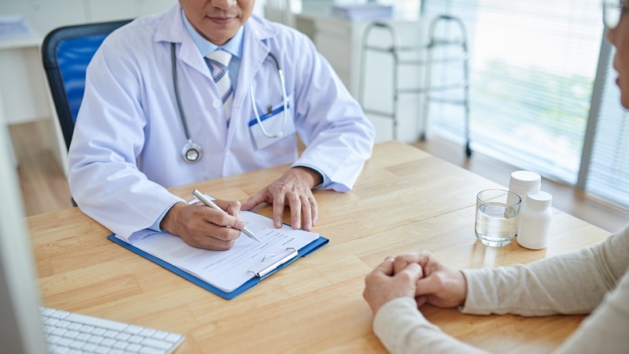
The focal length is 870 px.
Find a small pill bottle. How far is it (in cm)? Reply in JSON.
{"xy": [523, 186], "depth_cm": 117.5}
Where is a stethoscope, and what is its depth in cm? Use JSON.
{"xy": [194, 147], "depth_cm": 147.1}
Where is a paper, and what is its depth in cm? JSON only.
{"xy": [230, 259], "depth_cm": 114.3}
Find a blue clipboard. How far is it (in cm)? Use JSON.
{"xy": [211, 287], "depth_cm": 108.0}
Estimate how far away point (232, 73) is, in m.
1.498
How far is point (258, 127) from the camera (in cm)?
152.0
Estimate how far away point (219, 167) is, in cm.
151.5
